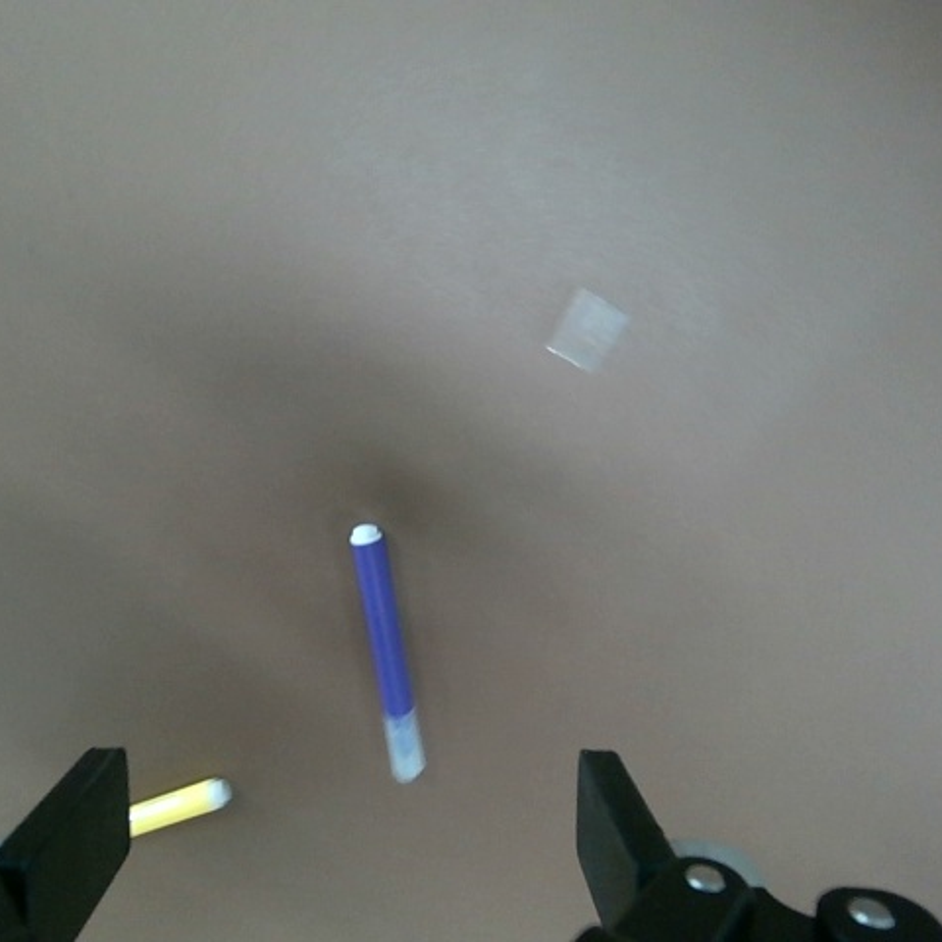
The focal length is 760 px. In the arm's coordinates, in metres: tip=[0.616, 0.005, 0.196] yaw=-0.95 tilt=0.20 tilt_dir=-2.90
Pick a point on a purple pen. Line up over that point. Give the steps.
Purple pen: pixel (383, 648)
Spot straight below the gripper: (410, 498)
Offset right in the picture ≈ -0.014 m
Offset up in the picture ≈ -0.073 m
Picture right, in the arm's axes = (cos(yaw), sin(yaw)) = (cos(-0.95), sin(-0.95)) = (0.582, -0.813)
Picture up, in the arm's axes = (-sin(yaw), cos(yaw)) = (0.813, 0.582)
Move = offset right × picture right + offset up × picture up = -0.014 × (0.582, -0.813) + (-0.073) × (0.813, 0.582) = (-0.067, -0.031) m
Target = tip + move = (0.616, 0.005) + (-0.067, -0.031) = (0.549, -0.026) m
Distance to move = √((-0.067)² + (-0.031)²) = 0.074 m
Lined up before moving (within 0.02 m)? 0.074 ≥ 0.02, so no
